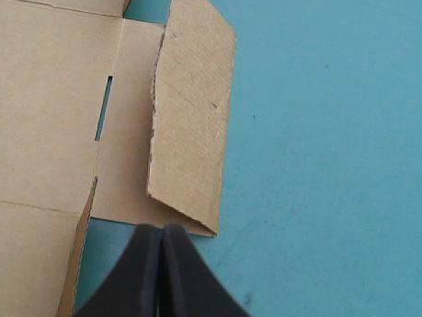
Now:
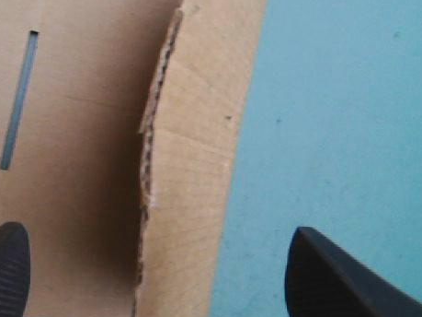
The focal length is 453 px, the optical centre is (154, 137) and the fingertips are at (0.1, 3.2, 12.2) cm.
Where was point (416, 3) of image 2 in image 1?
[338, 47]
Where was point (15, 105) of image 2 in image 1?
[101, 111]
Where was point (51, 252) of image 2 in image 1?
[122, 183]
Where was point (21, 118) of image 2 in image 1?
[105, 117]
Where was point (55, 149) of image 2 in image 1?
[122, 131]
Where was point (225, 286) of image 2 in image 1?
[230, 212]
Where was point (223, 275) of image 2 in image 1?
[228, 206]
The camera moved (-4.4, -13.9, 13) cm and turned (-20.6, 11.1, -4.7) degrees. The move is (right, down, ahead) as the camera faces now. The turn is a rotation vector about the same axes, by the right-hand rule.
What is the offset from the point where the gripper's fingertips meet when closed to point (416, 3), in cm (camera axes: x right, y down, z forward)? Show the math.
Same point in image 1: (338, 47)
Lens distortion: small
Corrected for the turn = (338, 47) rotated by (20.6, -11.1, 4.7) degrees = (274, -118)
Disparity in x = 274 - 416 = -142 px
Pixels from centre = 274 - 154 = 120 px
Depth = (focal length * move right - pixels from centre * move ahead) / disparity = (453 * (-4.4) - 120 * 13) / (-142) = (-1993.2 - 1560) / (-142) = -3553.2 / (-142) = 25.0 cm
Right of the camera ~ 14.3 cm
Down from the camera ~ -7.3 cm
Offset = (right, down, depth) - fingertips = (14.3, -7.3, 25.0) - (0.1, 3.2, 12.2) = (14.2, -10.5, 12.8) cm
Between the fingers? no
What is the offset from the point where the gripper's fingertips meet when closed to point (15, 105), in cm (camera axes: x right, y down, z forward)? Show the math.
Same point in image 1: (101, 111)
Lens distortion: small
Corrected for the turn = (101, 111) rotated by (20.6, -11.1, 4.7) degrees = (8, -78)
Disparity in y = -78 - 105 = -183 px
Pixels from centre = -78 - 137 = -215 px
Depth = (focal length * move down - pixels from centre * move ahead) / disparity = (453 * (-13.9) - (-215) * 13) / (-183) = (-6296.7 - (-2795)) / (-183) = -3501.7 / (-183) = 19.1 cm
Right of the camera = (x - centre x) * depth / focal length = (15 - 154) * 19.1 / 453 = -5.9 cm
Down from the camera = (y - centre y) * depth / focal length = (105 - 137) * 19.1 / 453 = -1.3 cm
Offset = (right, down, depth) - fingertips = (-5.9, -1.3, 19.1) - (0.1, 3.2, 12.2) = (-6.0, -4.5, 6.9) cm
Between the fingers? no
